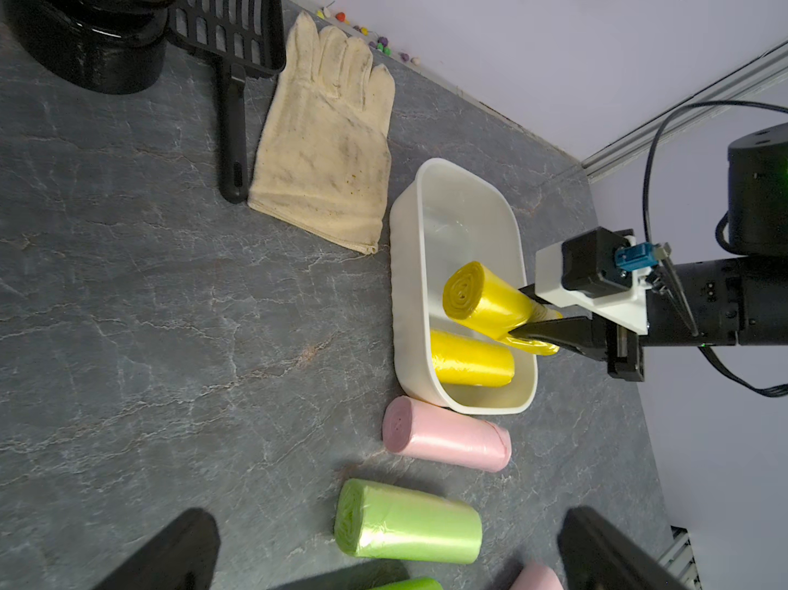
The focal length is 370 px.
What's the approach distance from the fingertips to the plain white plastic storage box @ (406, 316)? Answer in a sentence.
For the fingertips to be even with the plain white plastic storage box @ (406, 316), the arm must advance 0.245 m.
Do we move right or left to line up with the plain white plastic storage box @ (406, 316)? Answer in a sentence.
In this image, the plain white plastic storage box @ (406, 316) sits on the gripper's right.
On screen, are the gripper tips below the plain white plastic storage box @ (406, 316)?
Yes.
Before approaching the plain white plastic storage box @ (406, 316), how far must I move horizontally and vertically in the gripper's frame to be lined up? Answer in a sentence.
The sideways and vertical offset from the gripper's axis to the plain white plastic storage box @ (406, 316) is 0.024 m right and 0.063 m down.
